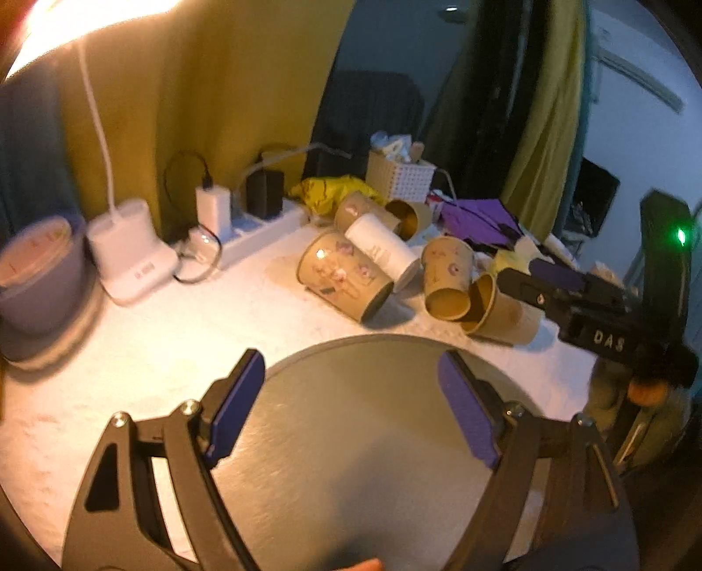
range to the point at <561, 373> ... 25.2 cm
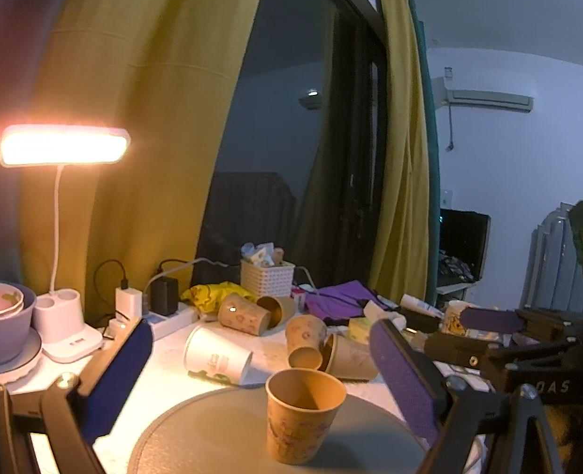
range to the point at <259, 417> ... 28.8 cm
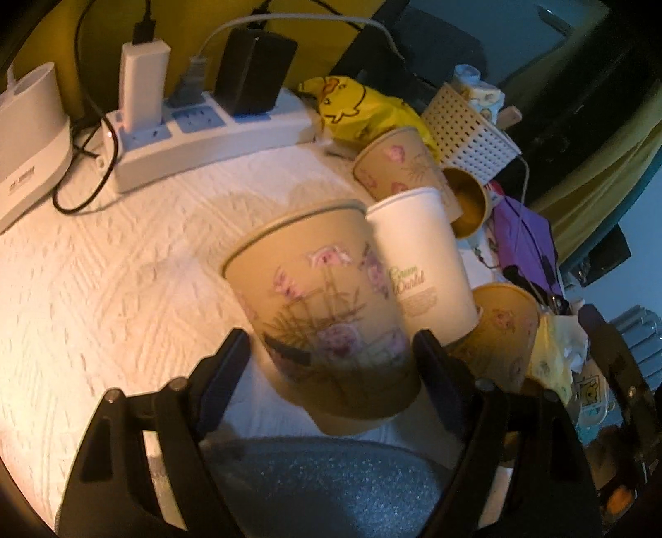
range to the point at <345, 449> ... 10.8 cm
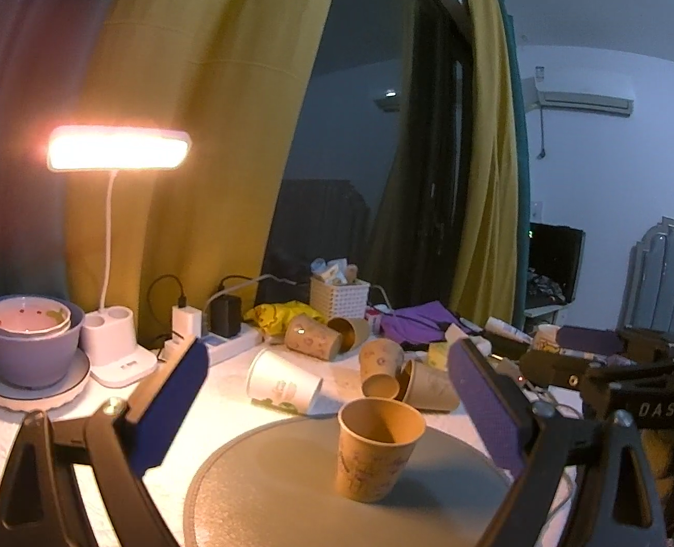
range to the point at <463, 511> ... 21.6 cm
